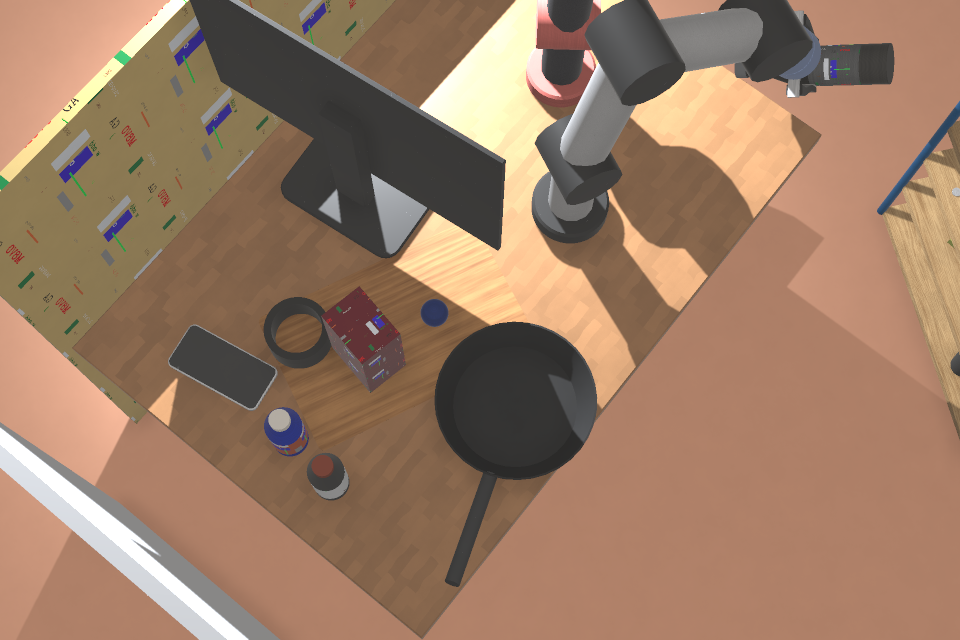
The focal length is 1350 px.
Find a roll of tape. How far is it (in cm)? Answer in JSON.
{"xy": [282, 314], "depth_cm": 204.6}
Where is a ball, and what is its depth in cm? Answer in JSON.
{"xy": [434, 312], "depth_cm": 203.2}
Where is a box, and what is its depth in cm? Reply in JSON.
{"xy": [364, 339], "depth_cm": 189.1}
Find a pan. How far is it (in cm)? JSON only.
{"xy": [512, 411], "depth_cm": 202.6}
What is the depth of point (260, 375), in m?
2.036
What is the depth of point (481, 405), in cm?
202.8
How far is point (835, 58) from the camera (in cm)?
199.5
